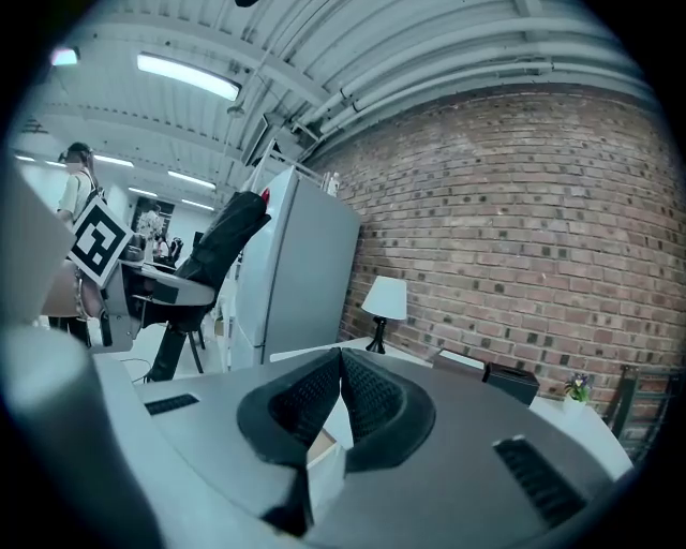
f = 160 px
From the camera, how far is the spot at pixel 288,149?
It's roughly 1700 mm from the lens.
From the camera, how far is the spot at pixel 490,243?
It's roughly 552 mm from the lens.
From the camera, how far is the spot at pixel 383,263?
It's roughly 936 mm from the lens.
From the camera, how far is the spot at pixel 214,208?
It's roughly 4305 mm from the lens.
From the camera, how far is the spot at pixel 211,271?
It's roughly 179 mm from the lens.
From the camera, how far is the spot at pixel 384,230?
It's roughly 963 mm from the lens.
